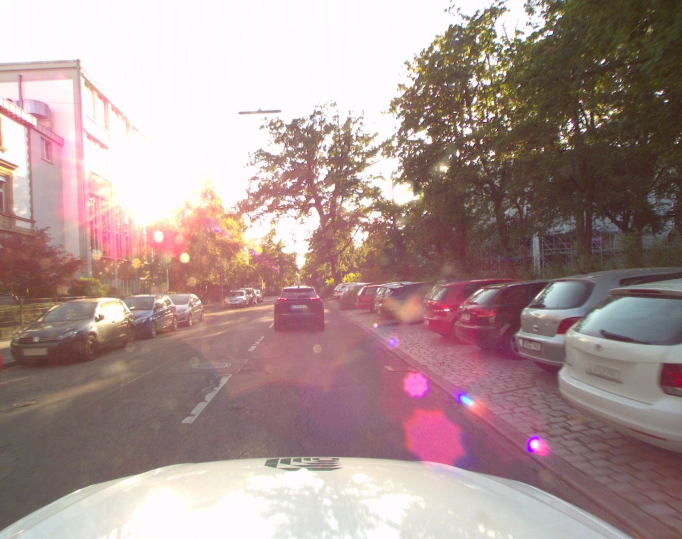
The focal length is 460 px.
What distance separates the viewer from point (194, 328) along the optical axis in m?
17.8

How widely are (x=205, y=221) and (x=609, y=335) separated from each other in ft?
127

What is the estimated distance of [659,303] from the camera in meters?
4.55

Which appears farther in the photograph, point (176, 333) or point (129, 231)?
point (129, 231)

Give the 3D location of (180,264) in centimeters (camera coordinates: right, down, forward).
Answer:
(-1492, -47, 4074)

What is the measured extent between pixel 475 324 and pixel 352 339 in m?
4.66

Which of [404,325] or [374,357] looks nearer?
[374,357]

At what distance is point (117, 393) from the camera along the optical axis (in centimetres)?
621

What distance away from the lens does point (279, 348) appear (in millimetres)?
10967

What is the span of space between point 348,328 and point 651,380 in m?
13.1

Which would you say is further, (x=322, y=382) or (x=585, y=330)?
(x=322, y=382)

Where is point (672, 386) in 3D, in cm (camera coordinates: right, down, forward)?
(232, 82, 347)

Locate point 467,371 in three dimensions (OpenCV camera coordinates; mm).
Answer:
(2074, 1704, 7848)

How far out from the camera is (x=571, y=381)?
4.30m

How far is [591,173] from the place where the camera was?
586 inches

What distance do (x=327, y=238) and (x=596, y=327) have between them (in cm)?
3843

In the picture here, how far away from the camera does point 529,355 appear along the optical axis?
691 centimetres

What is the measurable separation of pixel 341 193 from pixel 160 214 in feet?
54.3

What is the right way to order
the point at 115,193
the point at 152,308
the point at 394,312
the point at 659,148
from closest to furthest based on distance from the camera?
the point at 659,148
the point at 152,308
the point at 394,312
the point at 115,193

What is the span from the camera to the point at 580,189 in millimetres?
18642

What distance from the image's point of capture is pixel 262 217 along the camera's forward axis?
43077 millimetres

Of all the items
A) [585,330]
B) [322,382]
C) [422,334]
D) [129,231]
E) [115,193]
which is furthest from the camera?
[129,231]

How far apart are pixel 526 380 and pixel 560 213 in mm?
11223
